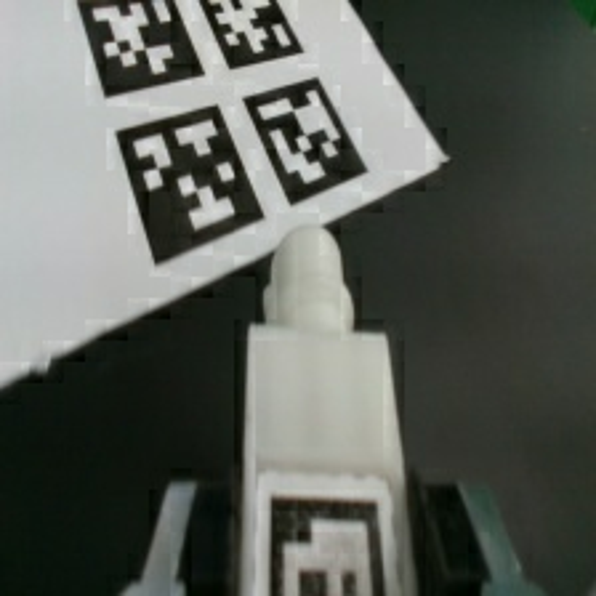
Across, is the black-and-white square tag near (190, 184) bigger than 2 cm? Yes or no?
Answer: yes
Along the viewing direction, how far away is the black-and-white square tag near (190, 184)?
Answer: Maybe 17.7 cm.
